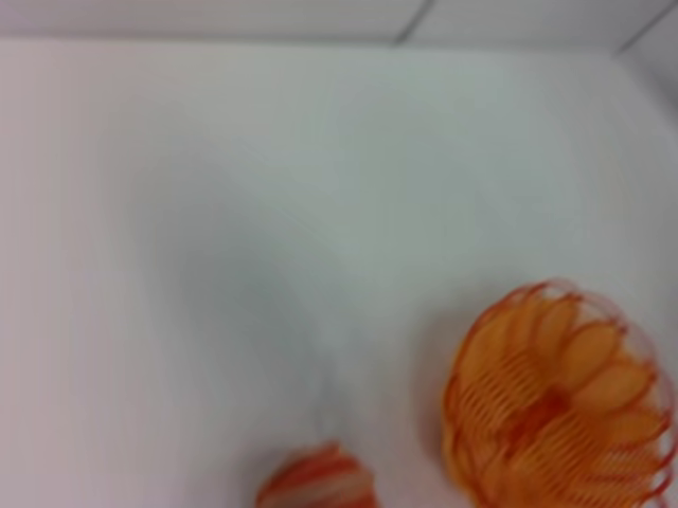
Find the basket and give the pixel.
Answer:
(561, 402)

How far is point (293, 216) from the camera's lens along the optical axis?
40.3 cm

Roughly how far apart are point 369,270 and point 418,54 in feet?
0.879

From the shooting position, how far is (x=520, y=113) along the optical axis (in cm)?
63.0

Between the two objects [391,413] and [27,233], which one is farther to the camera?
[391,413]

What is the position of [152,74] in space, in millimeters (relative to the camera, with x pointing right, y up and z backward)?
(-111, 113, -402)

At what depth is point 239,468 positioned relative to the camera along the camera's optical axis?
30.2 cm

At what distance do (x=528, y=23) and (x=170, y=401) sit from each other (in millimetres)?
539

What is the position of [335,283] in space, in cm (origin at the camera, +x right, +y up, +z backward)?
(0.2, -1.6, -39.2)

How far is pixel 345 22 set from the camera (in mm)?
505

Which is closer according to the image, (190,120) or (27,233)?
(27,233)

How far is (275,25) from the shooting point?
46.7 cm

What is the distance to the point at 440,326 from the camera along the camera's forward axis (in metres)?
0.418

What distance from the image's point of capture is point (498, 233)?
0.505 meters

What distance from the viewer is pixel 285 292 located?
0.368 m

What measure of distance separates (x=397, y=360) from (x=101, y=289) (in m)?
0.173

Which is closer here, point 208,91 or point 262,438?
point 262,438

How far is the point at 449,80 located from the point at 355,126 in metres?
0.154
